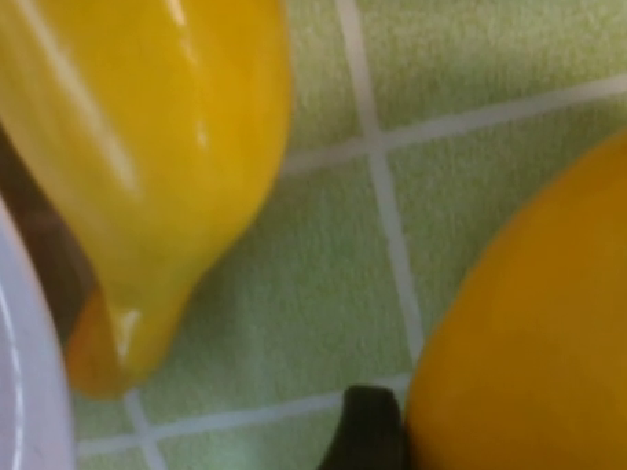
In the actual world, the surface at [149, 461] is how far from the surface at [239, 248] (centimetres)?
4.0 centimeters
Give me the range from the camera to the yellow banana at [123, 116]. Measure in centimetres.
9.2 centimeters
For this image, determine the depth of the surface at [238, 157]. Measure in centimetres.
9.8 centimeters
